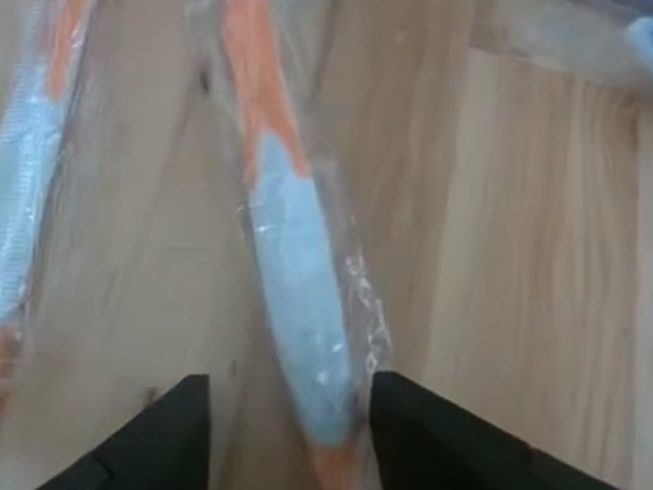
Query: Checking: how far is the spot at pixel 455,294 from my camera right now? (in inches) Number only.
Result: 5.2
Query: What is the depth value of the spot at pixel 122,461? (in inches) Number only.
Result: 2.6
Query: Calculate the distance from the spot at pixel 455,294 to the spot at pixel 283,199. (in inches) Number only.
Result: 1.6
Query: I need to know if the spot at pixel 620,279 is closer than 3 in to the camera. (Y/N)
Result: N
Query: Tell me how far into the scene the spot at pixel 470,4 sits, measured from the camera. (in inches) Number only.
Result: 6.5
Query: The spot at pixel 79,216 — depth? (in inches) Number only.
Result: 4.7
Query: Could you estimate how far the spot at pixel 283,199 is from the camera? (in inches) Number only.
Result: 4.9
